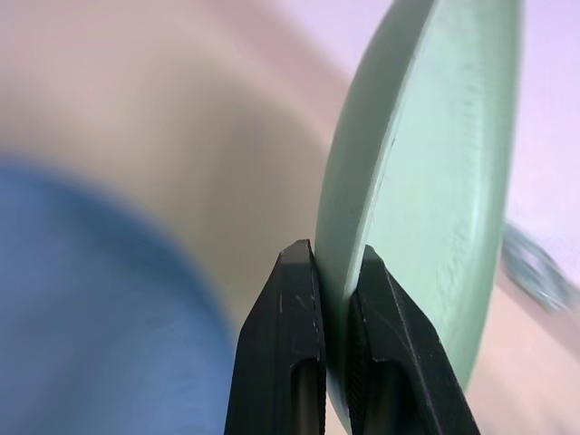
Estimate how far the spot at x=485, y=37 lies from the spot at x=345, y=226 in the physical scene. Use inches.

6.0 in.

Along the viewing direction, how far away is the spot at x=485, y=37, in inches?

6.5 in.

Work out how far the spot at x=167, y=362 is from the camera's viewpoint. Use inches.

5.8 in.

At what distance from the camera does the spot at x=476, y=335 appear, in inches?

8.4 in.

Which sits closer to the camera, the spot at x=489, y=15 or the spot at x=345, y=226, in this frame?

The spot at x=345, y=226.

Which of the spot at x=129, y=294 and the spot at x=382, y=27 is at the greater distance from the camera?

The spot at x=129, y=294.

